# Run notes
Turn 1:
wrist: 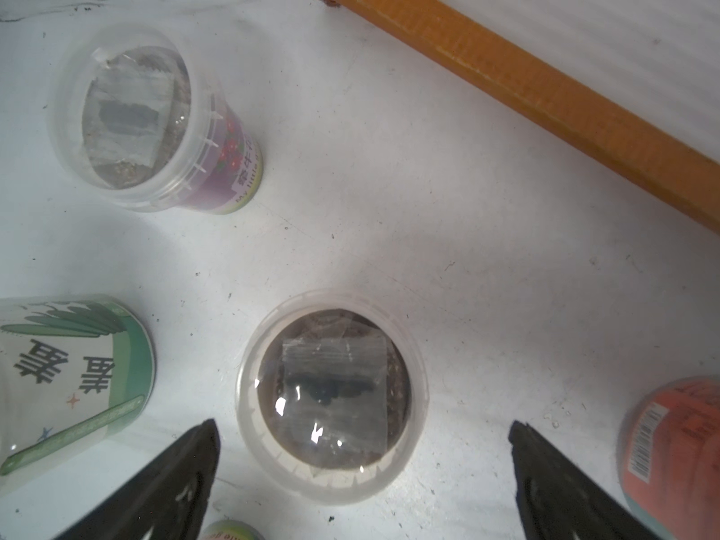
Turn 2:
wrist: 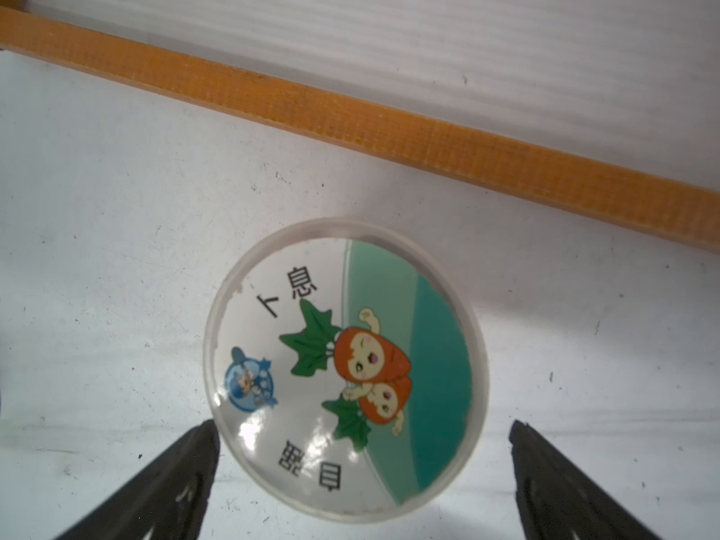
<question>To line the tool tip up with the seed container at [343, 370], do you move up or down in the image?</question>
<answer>Up from the camera's view.</answer>
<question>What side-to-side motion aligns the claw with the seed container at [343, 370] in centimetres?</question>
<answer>Approximately 0.6 cm to the left.</answer>
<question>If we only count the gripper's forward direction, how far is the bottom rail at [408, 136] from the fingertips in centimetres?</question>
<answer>Around 9.4 cm forward.</answer>
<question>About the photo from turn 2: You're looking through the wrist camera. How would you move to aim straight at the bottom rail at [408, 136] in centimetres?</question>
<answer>2.1 cm to the right and 7.7 cm up should do it.</answer>
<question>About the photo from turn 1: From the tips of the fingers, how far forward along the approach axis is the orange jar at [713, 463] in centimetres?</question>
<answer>0.7 cm from the fingertips.</answer>
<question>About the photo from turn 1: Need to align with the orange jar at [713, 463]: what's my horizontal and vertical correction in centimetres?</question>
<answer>Slide 12.7 cm to the right and 2.0 cm down.</answer>
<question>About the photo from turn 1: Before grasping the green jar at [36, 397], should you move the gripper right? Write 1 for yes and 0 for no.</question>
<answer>0</answer>
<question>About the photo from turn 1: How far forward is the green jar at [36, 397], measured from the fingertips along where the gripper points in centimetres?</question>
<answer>The green jar at [36, 397] is 2.7 cm ahead.</answer>
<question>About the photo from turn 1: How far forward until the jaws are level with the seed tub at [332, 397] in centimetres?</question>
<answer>1.5 cm or so.</answer>
